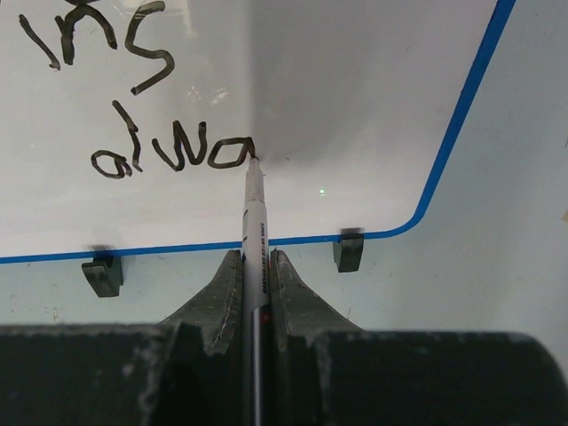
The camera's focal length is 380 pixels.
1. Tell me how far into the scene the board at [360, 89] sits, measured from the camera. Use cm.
15.5 cm
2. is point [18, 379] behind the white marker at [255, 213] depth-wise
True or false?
false
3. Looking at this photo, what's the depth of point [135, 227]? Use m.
0.211 m
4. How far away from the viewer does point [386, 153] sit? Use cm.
18.3 cm
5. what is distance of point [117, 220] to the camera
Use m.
0.205 m
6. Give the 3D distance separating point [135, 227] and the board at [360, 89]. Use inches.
5.5 in
